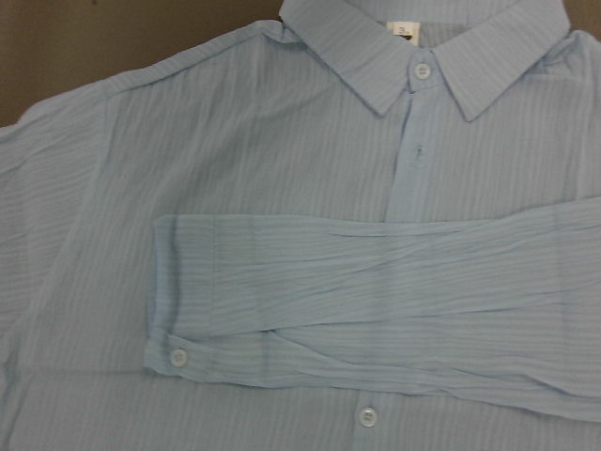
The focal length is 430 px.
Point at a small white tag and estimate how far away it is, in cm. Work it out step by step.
Location: (408, 30)
Opposite edges: (392, 31), (418, 34)
Size in the image = sqrt((418 - 392)^2 + (34 - 31)^2) = 26 px
True size ≈ 2.1 cm
Distance from the camera = focal length * true size / size in the image = 430 * 2.1 / 26 = 34.7 cm
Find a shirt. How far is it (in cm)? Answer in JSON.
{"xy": [355, 159], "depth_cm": 32.9}
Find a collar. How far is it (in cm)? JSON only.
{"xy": [483, 60], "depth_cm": 33.0}
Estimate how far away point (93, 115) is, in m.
0.35
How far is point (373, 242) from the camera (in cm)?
31.6
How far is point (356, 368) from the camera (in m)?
0.30
